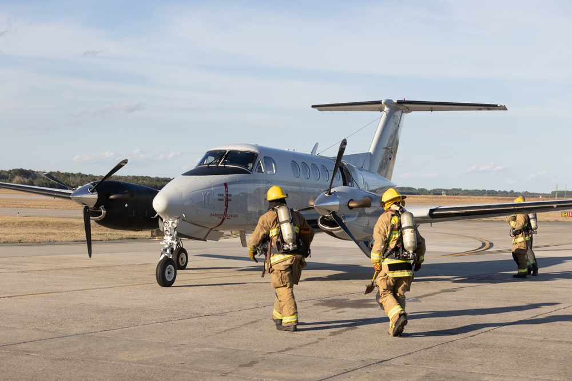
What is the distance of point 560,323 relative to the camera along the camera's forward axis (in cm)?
939

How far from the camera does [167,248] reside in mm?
13367

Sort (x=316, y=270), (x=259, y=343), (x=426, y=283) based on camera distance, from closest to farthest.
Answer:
(x=259, y=343) < (x=426, y=283) < (x=316, y=270)

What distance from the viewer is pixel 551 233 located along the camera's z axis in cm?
3716

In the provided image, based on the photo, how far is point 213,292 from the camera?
1252cm

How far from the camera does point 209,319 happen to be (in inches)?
370

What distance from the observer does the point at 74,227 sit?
1366 inches

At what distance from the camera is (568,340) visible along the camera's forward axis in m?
8.05

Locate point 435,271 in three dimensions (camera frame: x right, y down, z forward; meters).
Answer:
(4.21, 2.30, 17.45)

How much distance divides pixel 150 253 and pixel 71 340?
45.7 ft

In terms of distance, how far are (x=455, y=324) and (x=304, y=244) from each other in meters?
2.54

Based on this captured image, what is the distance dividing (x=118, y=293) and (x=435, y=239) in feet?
74.9

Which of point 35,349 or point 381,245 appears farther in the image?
point 381,245

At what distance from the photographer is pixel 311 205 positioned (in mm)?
13875

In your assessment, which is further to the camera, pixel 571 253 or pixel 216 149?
pixel 571 253

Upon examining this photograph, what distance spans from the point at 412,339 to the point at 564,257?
16324 mm

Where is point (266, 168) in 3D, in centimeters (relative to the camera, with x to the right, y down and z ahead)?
(-49, -54, 1521)

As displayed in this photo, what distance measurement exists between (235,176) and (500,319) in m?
7.01

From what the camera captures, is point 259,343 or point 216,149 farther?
point 216,149

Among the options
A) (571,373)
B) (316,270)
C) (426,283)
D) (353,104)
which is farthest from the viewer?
(353,104)

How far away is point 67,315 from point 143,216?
22.4 ft

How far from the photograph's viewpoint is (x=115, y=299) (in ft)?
37.0

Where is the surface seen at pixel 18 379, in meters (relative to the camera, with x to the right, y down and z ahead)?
(-2.55, 1.79, 5.87)
